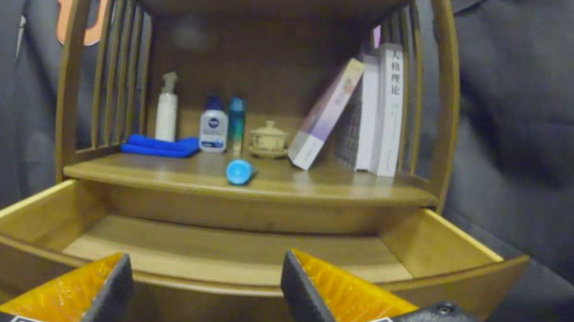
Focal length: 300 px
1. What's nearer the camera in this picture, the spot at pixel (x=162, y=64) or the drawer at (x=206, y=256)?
The drawer at (x=206, y=256), I think.
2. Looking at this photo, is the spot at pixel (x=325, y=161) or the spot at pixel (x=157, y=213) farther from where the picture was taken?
The farther one is the spot at pixel (x=325, y=161).
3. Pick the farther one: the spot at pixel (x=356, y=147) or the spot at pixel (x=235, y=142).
It would be the spot at pixel (x=235, y=142).
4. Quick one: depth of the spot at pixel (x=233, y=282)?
The depth is 0.339 m.
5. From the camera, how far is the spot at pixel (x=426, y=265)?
The spot at pixel (x=426, y=265) sits about 0.353 m away.
